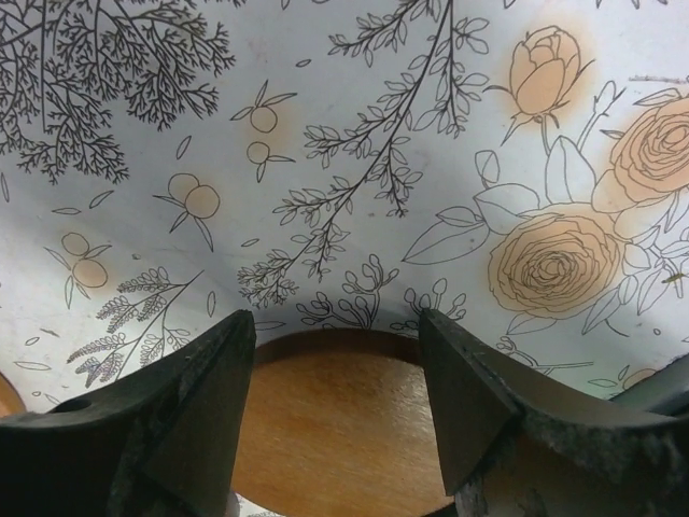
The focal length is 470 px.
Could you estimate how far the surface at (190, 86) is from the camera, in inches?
Roughly 4.4 inches from the viewpoint.

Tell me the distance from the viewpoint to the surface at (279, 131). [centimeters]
Approximately 11.8 centimeters.

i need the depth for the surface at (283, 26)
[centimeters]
Roughly 10.4 centimeters.

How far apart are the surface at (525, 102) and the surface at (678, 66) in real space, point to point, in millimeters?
~34 millimeters

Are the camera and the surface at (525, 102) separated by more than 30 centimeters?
No

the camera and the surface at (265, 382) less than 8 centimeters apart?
No

